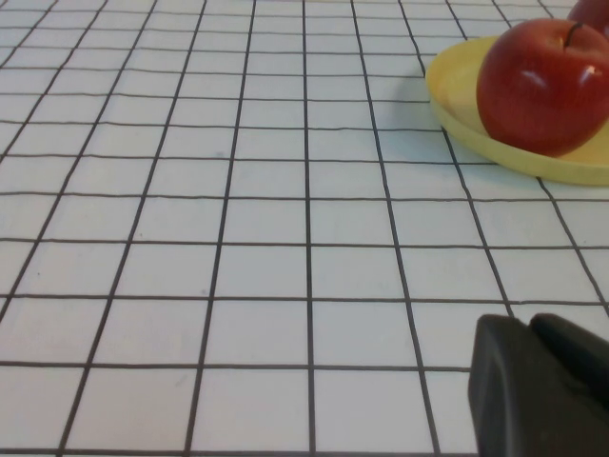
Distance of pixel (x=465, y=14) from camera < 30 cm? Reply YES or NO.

NO

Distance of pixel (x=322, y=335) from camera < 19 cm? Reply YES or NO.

NO

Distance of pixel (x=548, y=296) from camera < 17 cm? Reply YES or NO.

NO

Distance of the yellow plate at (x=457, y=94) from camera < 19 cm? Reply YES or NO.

NO

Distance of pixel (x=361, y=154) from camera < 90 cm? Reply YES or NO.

YES

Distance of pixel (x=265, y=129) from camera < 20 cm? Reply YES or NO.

NO

